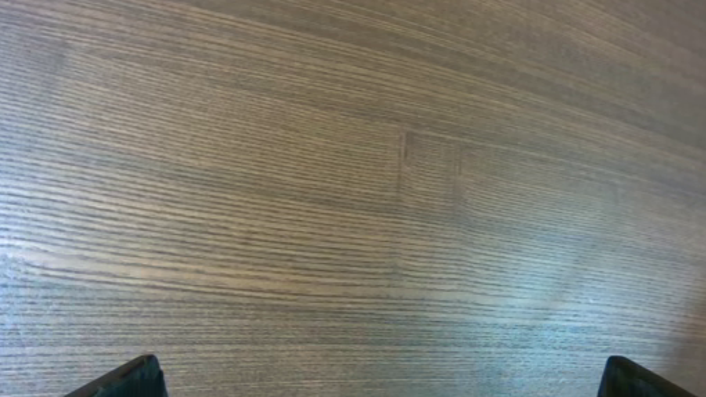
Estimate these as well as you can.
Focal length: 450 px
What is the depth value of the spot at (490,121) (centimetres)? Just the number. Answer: 27.7
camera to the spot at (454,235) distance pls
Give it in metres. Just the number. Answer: 0.250
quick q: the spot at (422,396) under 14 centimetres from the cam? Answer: no
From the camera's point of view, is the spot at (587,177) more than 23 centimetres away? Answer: yes
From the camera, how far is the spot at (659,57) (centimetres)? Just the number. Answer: 35.5
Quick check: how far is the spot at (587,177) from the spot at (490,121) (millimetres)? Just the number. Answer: 84
